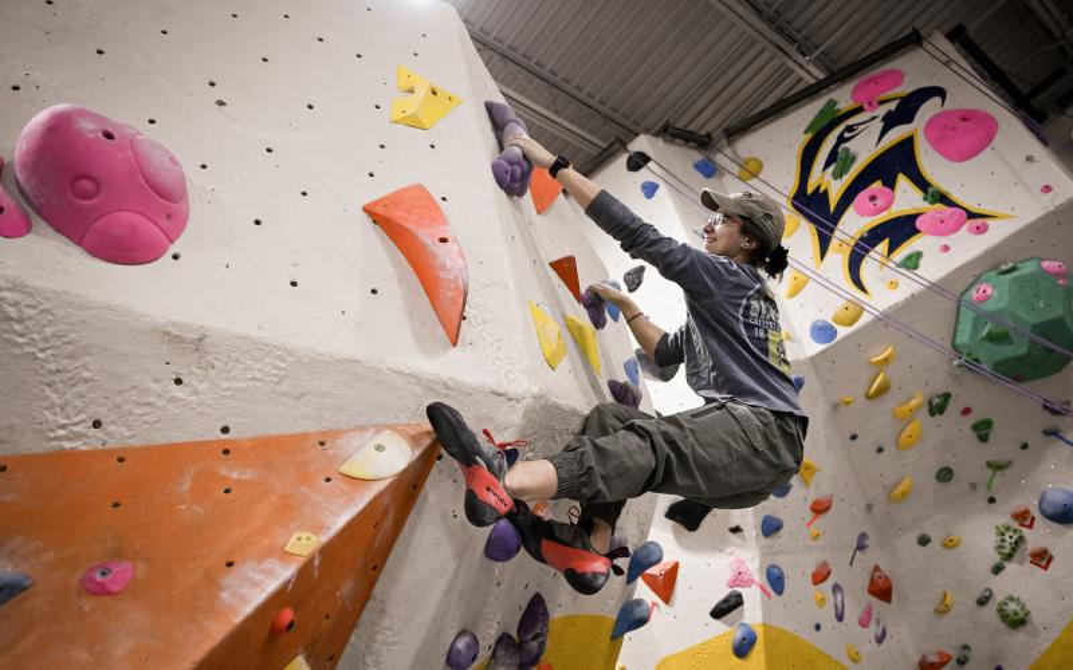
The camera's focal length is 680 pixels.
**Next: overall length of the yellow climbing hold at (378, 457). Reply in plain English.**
Estimated 0.13 m.

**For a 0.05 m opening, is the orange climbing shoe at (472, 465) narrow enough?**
no

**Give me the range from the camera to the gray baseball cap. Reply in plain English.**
Somewhere near 1.94 m.

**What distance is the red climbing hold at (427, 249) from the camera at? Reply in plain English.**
1.46 m or so.

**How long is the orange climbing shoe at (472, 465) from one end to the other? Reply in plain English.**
Roughly 0.24 m.

